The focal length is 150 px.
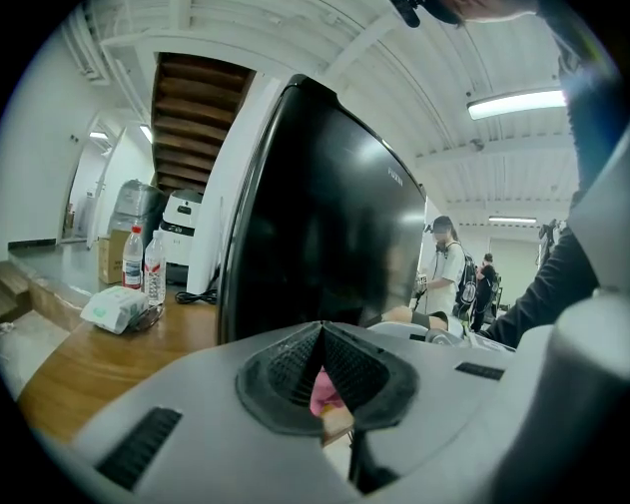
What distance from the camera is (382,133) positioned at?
62.06 inches

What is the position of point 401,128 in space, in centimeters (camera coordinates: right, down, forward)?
(121.7, -174.8, 156.4)

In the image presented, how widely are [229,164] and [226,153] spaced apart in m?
0.093

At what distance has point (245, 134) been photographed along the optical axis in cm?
112.1

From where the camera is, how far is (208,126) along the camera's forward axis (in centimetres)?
145.6

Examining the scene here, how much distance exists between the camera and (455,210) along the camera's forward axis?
9.463 feet

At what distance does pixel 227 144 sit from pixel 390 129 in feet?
6.649

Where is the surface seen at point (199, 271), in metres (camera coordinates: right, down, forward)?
(-0.887, 0.157, 0.996)

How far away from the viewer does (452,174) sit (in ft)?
6.580

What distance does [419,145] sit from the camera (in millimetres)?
1734

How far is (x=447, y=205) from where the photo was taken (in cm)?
301.9

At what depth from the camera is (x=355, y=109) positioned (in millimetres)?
1288

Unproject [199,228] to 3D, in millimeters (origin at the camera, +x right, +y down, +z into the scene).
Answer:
(-854, -172, 953)

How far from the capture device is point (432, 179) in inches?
92.35
